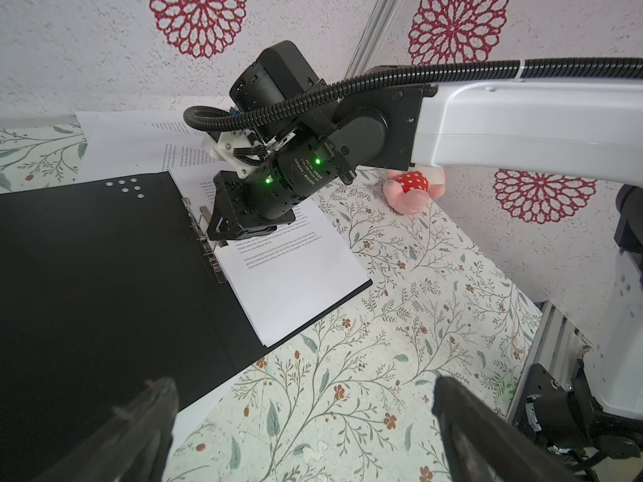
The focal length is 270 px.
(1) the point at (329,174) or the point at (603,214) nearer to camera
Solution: Closer: the point at (329,174)
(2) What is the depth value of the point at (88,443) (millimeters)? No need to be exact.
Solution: It's 61 millimetres away.
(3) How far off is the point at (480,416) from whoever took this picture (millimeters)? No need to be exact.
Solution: 77 millimetres, roughly.
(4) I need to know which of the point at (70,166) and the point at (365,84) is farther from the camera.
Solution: The point at (70,166).
